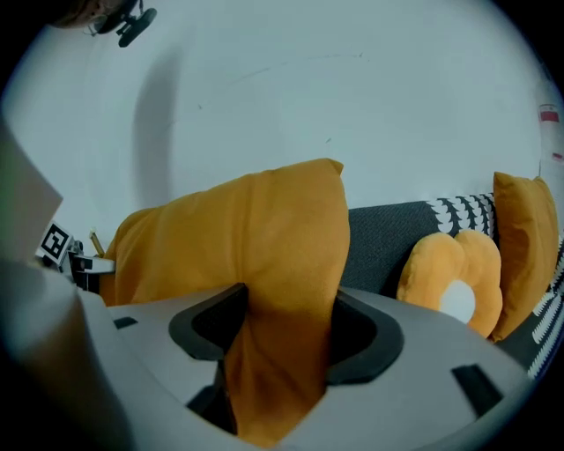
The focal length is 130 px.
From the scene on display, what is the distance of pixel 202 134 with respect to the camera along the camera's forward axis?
0.211 metres

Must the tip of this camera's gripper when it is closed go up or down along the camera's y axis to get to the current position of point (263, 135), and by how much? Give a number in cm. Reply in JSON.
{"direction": "up", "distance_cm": 20.3}

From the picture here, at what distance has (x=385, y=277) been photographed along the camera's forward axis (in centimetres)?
18.2

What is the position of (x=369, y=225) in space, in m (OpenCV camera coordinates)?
(0.138, 0.001, 0.192)

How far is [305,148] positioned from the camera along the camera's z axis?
0.198 metres

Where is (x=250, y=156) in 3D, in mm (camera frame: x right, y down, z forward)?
(-57, -120, 217)

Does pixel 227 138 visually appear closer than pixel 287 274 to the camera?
No

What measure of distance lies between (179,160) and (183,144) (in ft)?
0.130

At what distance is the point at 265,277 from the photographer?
80 mm

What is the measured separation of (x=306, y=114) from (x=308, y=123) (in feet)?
0.055

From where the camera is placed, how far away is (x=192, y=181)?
25.6 cm

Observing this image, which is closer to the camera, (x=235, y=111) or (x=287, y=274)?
(x=287, y=274)

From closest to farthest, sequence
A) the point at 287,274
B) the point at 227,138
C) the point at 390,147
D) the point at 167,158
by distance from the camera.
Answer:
the point at 287,274 < the point at 390,147 < the point at 227,138 < the point at 167,158

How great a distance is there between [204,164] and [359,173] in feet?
0.953

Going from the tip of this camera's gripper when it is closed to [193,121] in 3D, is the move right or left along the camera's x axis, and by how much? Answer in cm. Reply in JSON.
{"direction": "left", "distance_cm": 17.6}

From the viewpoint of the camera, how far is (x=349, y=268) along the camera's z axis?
19.6cm

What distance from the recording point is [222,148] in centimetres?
21.8

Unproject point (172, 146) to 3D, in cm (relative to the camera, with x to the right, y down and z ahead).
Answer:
(-25.5, -17.9, 22.9)

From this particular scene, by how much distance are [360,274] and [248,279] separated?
0.190 meters

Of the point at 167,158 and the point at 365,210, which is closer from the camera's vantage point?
the point at 365,210

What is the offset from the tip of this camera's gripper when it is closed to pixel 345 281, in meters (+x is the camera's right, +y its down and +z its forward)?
(0.109, 0.041, 0.092)

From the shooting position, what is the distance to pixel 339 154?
191mm

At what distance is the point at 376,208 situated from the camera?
0.201m

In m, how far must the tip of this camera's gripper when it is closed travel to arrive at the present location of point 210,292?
0.054

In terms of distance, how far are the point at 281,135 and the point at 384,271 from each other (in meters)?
0.282

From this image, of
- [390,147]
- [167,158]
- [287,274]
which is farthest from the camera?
[167,158]

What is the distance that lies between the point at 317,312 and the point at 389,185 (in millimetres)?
238
